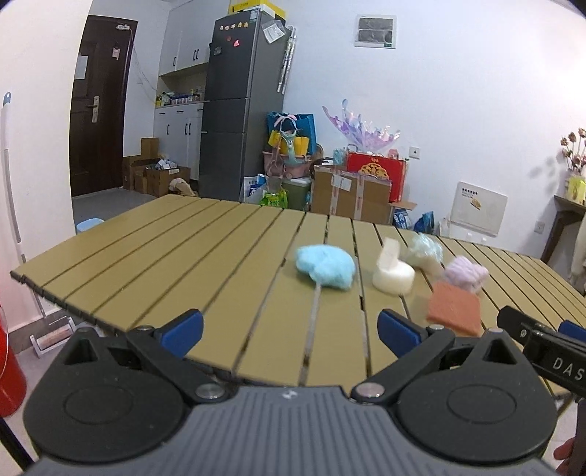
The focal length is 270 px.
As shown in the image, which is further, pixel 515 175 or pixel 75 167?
pixel 75 167

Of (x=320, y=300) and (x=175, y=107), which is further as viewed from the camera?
(x=175, y=107)

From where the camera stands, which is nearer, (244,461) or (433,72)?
(244,461)

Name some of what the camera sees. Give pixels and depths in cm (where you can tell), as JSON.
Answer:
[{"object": "red bucket", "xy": [9, 370]}, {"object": "crumpled clear plastic wrapper", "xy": [425, 251]}, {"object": "lilac fuzzy cloth", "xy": [465, 273], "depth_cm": 35.2}, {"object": "slatted tan table", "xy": [165, 271], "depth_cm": 35.5}, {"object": "dark door", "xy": [101, 110], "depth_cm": 227.3}, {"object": "white tissue roll", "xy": [393, 275], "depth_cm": 36.2}]

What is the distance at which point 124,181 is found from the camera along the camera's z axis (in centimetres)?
282.8

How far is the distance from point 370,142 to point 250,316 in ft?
6.253

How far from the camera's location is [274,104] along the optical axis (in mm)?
2234

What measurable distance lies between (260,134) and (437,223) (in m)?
1.635

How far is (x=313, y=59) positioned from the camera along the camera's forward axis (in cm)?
206.9

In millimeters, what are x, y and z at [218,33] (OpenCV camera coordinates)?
(-662, -1888, 1836)

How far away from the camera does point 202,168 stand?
2.362 metres

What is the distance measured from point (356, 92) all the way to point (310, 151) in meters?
0.656

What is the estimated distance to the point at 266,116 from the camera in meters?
2.194

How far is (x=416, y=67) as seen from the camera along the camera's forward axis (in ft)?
5.512

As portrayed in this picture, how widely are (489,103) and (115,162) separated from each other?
151.23 inches

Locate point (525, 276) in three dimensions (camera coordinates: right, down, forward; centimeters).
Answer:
(55.1, 7.5, 47.0)

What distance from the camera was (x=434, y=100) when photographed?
1707mm

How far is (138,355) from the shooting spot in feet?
0.247
